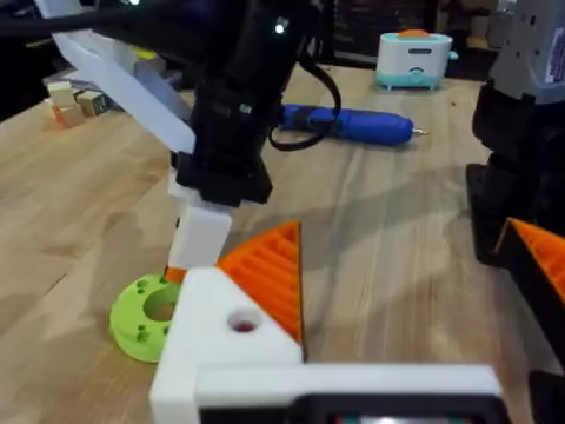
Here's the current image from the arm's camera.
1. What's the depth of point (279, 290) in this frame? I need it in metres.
About 0.145 metres from the camera.
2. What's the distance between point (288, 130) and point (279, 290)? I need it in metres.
~0.548 metres
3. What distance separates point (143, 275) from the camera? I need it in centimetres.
I'd say 40.9 centimetres.
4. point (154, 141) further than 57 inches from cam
no
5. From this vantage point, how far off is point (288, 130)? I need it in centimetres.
Depth: 67.1 centimetres.
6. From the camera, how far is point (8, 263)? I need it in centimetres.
Estimated at 42.4 centimetres.
